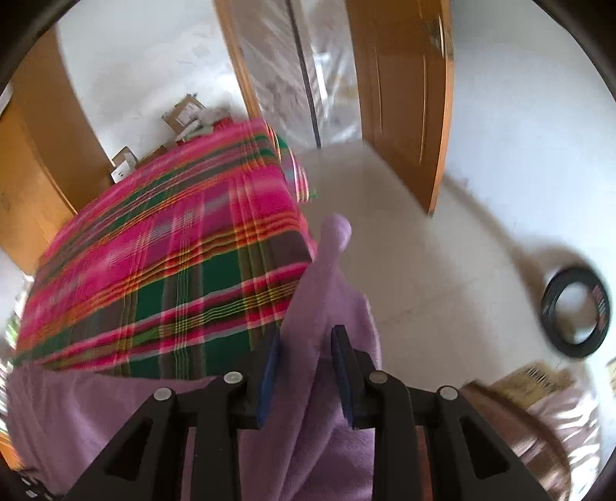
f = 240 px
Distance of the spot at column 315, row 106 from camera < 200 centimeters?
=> Yes
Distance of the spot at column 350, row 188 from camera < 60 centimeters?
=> No
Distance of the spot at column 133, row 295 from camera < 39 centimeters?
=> Yes
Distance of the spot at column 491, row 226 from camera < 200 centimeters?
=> Yes
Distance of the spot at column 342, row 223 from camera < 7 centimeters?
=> No
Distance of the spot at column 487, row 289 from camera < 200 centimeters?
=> Yes
